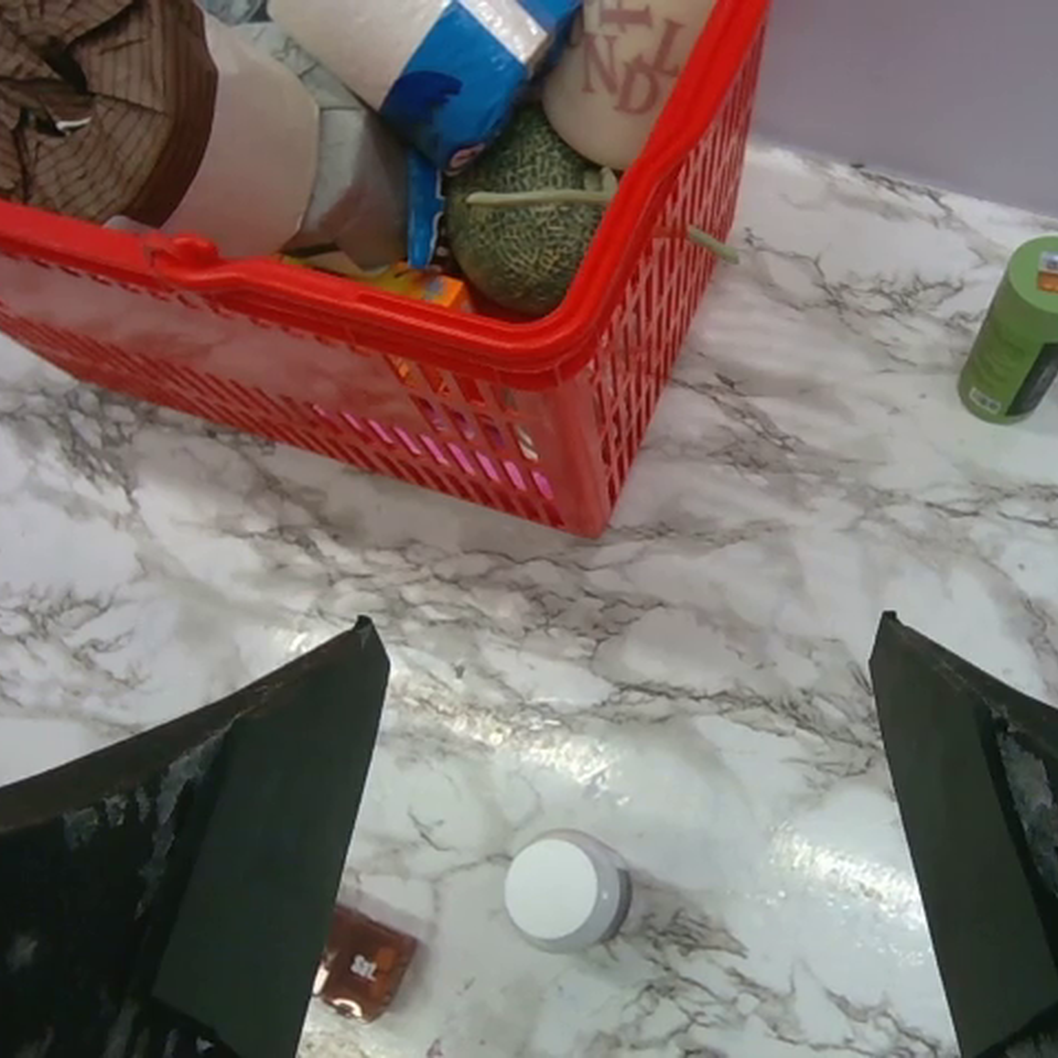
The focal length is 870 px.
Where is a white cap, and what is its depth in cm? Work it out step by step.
Location: (569, 887)
Edges: (567, 832), (567, 951)
Apparent span = 951 - 832 = 119 px
Actual span ≈ 4.6 cm
Depth = focal length · actual span / apparent span = 870 · 4.6 / 119 = 33.6 cm
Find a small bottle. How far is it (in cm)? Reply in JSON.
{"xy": [1054, 285], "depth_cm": 42.9}
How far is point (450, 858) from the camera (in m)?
0.44
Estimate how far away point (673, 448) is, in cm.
52.7
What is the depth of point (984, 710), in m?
0.10
